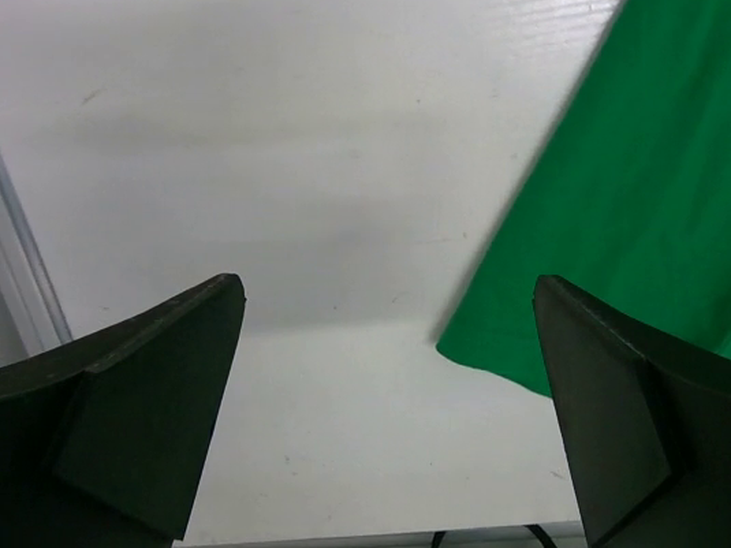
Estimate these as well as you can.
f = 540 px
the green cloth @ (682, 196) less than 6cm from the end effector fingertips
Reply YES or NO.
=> NO
